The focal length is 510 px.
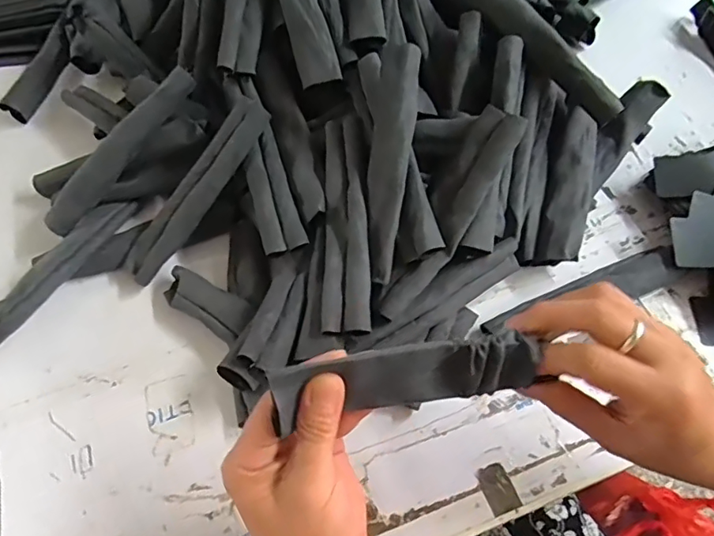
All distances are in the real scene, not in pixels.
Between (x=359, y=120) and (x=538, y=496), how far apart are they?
32.4 cm

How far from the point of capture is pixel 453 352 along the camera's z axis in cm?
27.1

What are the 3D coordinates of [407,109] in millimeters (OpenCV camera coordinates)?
(40, -123, 397)

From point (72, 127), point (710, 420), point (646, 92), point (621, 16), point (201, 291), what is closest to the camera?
point (710, 420)

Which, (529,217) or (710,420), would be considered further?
(529,217)

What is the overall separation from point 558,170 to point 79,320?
1.459 feet

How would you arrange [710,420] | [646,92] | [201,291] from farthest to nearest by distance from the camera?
[646,92]
[201,291]
[710,420]

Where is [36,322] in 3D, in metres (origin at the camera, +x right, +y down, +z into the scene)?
(-0.280, 0.047, 0.445)

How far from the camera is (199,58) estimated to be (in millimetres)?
497

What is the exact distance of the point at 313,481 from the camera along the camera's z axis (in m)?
0.260

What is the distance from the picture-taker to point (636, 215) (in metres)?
0.487

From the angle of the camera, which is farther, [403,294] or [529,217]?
[529,217]

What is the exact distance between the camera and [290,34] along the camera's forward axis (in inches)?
18.08

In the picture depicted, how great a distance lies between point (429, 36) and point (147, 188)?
30.4 cm

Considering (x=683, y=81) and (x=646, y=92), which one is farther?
(x=683, y=81)

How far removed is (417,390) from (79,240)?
0.336 meters

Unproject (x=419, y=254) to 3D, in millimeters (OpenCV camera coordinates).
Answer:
(49, -11, 395)

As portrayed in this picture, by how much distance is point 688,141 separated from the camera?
0.532m

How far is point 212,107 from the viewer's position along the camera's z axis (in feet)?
1.689

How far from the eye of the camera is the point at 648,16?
64.3 cm

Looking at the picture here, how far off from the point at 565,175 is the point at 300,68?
0.833ft

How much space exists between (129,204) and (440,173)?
29.7cm

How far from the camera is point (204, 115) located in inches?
18.96
